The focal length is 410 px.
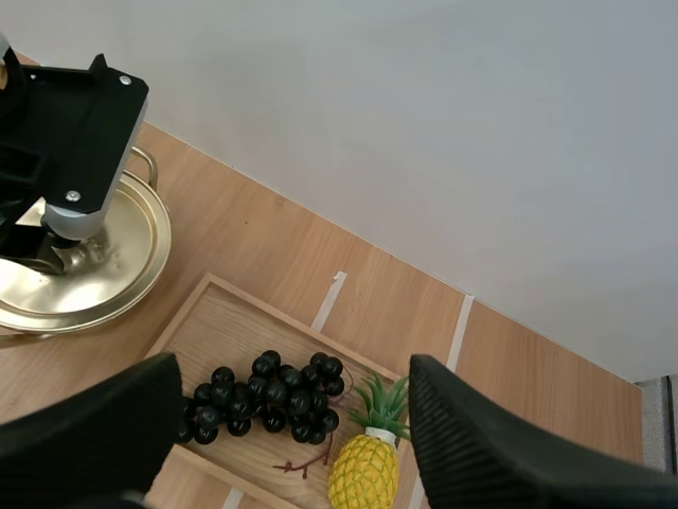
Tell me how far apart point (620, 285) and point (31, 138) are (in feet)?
1.65

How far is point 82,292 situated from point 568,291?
48.5cm

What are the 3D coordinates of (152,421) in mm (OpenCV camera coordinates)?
(-46, 40, 99)

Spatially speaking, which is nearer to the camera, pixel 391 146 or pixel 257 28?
pixel 257 28

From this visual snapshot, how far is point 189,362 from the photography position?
0.40 m

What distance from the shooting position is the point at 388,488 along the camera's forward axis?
1.133 feet

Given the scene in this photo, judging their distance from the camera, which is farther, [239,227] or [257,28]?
[239,227]

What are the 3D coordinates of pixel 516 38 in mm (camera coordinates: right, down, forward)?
(120, -151, 279)

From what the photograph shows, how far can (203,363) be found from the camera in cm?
40.1

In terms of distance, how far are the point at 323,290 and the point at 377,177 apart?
144mm

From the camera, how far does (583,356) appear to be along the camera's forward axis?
545mm

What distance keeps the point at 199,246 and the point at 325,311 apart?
160 mm

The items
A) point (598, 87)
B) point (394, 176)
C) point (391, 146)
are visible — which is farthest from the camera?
point (394, 176)

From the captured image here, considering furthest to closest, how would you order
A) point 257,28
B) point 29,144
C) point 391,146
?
point 391,146 > point 257,28 > point 29,144

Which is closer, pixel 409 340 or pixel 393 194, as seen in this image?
pixel 393 194

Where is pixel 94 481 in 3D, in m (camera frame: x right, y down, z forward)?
(-0.047, 0.043, 0.077)

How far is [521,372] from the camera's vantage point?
0.51 metres

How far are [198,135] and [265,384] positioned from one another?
1.024 feet

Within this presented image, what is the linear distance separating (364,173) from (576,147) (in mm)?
199

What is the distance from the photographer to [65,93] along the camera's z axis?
0.22 meters

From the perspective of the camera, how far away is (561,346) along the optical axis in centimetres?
54.3

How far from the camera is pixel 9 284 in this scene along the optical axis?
32.9cm

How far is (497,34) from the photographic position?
0.28 metres
